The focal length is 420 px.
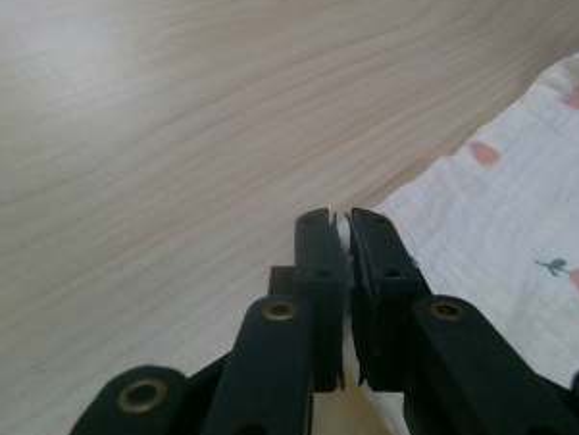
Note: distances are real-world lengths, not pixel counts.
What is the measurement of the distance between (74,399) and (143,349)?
0.070 feet

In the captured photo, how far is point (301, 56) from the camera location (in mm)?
222

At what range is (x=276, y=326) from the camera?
0.068 metres

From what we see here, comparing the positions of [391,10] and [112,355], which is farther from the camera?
[391,10]

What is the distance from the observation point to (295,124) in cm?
19.2

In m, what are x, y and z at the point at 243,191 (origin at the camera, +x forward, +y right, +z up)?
(0.165, -0.018, 0.010)

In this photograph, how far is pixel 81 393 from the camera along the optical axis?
116 millimetres

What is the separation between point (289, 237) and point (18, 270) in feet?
0.291

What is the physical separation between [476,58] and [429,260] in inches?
6.39

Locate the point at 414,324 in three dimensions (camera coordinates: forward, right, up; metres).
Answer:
(0.069, 0.021, -0.018)

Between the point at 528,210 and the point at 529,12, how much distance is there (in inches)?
8.30

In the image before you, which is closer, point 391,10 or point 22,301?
point 22,301

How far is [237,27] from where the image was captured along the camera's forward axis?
0.225 meters

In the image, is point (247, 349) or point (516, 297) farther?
point (516, 297)

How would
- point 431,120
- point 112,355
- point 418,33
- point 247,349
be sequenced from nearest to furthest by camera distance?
1. point 247,349
2. point 112,355
3. point 431,120
4. point 418,33

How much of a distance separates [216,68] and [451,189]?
0.125 m

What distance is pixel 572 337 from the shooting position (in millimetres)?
159

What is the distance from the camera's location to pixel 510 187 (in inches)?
7.88

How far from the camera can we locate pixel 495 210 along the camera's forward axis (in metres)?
0.190

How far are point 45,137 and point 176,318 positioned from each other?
0.291ft

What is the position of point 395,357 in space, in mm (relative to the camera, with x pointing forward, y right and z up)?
(78, 20, -26)

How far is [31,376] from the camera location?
0.116 metres

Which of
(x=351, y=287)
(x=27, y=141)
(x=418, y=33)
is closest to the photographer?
(x=351, y=287)
